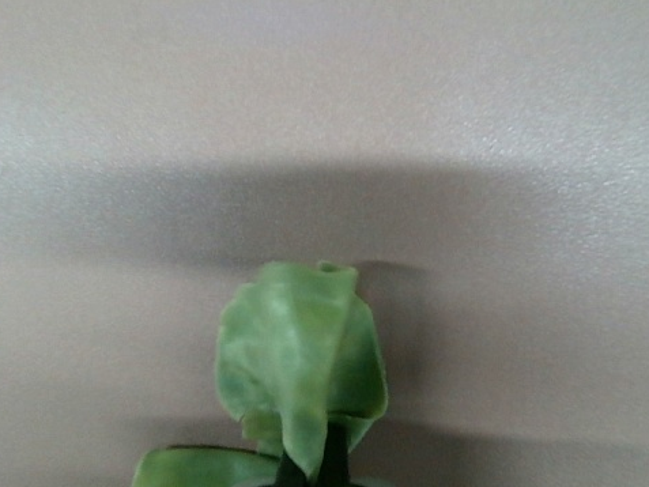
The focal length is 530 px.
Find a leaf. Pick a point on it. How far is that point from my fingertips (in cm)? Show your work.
Where the fingertips would meet: at (319, 452), depth: about 16.4 cm
Leaf: at (298, 363), depth: about 13.8 cm
Forward = object depth - fingertip depth = 13.8 - 16.4 = -2.6 cm
Right of the fingertips: about -0.4 cm
Down from the fingertips: about -3.3 cm
Distance = sqrt(forward^2 + right^2 + down^2) = sqrt((-2.6)^2 + (-0.4)^2 + (-3.3)^2) = 4.2 cm
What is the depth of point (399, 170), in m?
0.148
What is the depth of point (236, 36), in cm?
15.2
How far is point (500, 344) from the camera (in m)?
0.148
